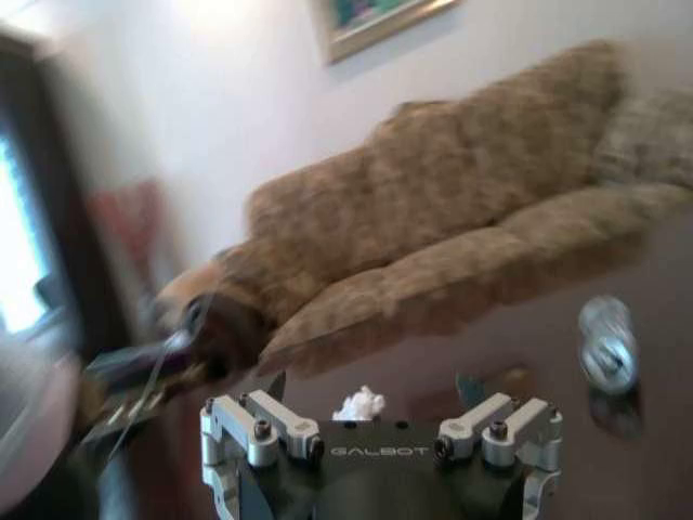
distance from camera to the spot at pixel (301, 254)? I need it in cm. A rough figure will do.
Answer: Approximately 191 centimeters
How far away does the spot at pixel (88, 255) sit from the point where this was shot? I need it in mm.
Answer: Approximately 2273 millimeters
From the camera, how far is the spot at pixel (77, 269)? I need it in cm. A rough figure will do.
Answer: Approximately 218 centimeters
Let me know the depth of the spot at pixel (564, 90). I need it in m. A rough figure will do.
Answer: Approximately 1.67 meters
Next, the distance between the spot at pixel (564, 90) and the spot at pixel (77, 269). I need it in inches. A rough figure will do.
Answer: Approximately 113 inches
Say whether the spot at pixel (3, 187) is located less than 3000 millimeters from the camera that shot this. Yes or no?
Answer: Yes
